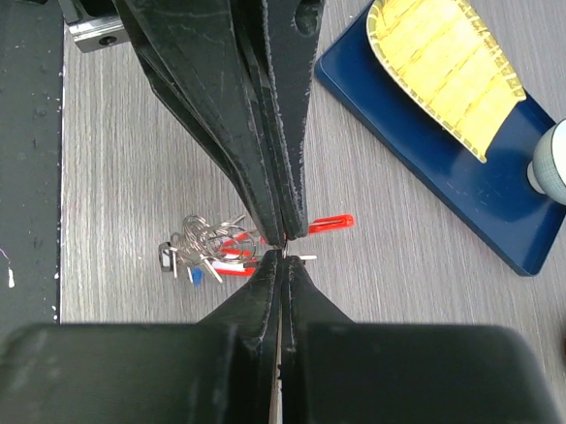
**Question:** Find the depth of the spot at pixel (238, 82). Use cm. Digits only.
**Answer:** 9.4

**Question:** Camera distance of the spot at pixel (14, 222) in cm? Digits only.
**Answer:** 28.5

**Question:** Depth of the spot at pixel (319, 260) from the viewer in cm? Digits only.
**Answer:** 36.3

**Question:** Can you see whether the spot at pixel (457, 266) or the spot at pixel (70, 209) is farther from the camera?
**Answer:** spot at pixel (457, 266)

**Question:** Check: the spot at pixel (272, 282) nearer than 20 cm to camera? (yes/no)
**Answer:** Yes

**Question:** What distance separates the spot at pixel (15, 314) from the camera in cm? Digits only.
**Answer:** 27.5

